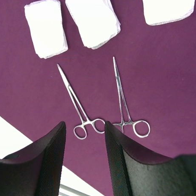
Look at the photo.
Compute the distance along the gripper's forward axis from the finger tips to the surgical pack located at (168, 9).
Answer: Estimated 0.121 m.
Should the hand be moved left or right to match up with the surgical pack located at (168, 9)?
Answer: That's right.
